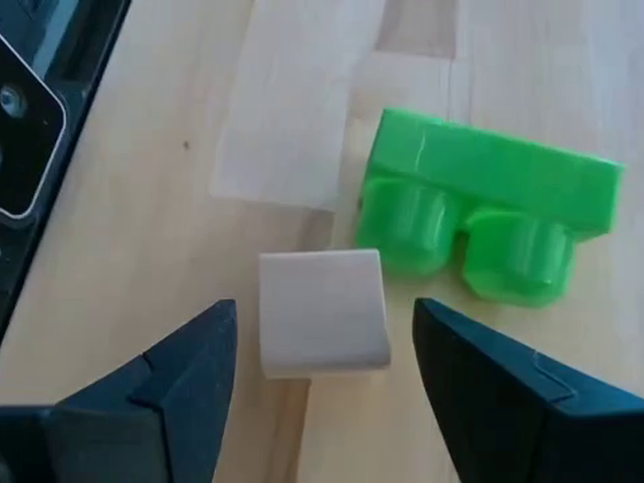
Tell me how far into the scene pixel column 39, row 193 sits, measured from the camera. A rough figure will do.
About 13 centimeters.
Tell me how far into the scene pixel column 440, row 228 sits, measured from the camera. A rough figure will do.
About 12 centimeters.
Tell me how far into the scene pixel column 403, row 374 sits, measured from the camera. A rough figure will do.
About 13 centimeters.
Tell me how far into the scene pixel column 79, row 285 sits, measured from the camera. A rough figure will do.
About 13 centimeters.
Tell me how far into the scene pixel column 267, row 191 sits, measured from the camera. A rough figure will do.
About 15 centimeters.
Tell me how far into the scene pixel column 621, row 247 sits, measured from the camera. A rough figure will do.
About 15 centimeters.
